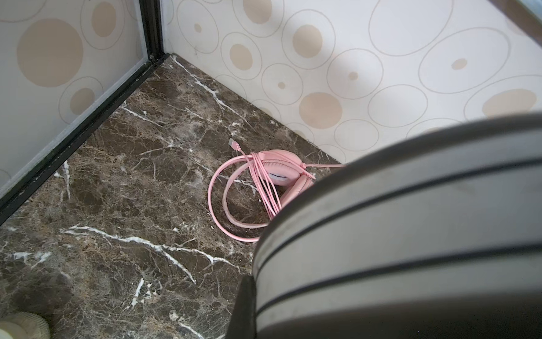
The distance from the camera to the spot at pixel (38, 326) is 256 millimeters.
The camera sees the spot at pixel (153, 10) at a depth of 430 millimeters.
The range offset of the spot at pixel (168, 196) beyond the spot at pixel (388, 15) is 69 millimeters.
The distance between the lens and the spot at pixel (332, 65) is 422 millimeters.
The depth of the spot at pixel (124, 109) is 423 millimeters.
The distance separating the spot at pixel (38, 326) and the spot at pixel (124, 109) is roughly 360 millimeters.
